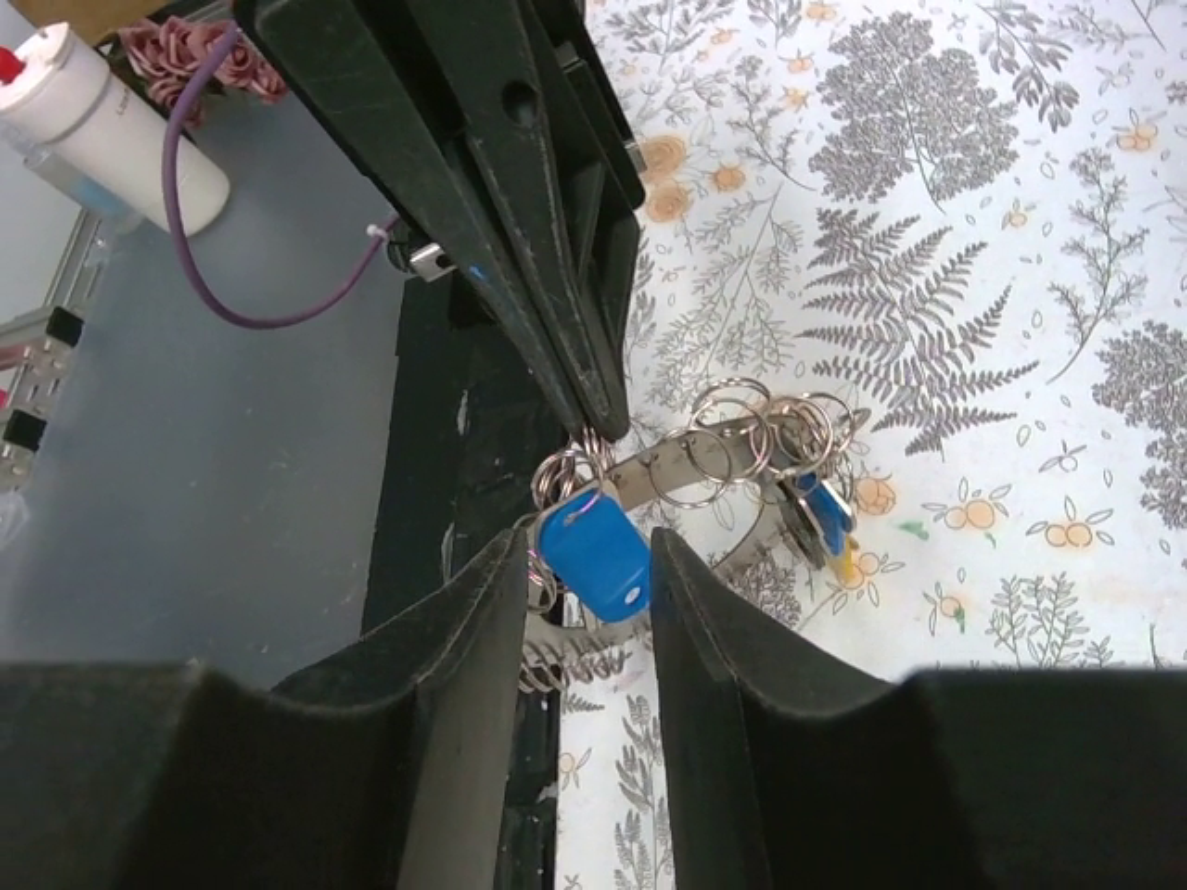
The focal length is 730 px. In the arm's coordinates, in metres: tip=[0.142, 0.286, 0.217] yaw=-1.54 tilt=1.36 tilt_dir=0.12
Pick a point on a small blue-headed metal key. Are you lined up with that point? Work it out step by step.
Small blue-headed metal key: pixel (598, 555)
Spot straight below the gripper: (631, 583)
Error right in the image ≈ -0.007 m
Error up in the image ≈ 0.005 m
Image right, in the arm's axes = (cos(yaw), sin(yaw)) = (cos(-1.54), sin(-1.54)) = (0.031, -1.000)
Image up, in the arm's axes = (-sin(yaw), cos(yaw)) = (1.000, 0.031)
Move = error right × image right + error up × image up = -0.007 × (0.031, -1.000) + 0.005 × (1.000, 0.031) = (0.005, 0.007) m
Goal = tip + move = (0.142, 0.286) + (0.005, 0.007) = (0.147, 0.293) m
Distance to move = √(0.005² + 0.007²) = 0.009 m
Lined up (within 0.02 m)? 0.009 < 0.02, so yes
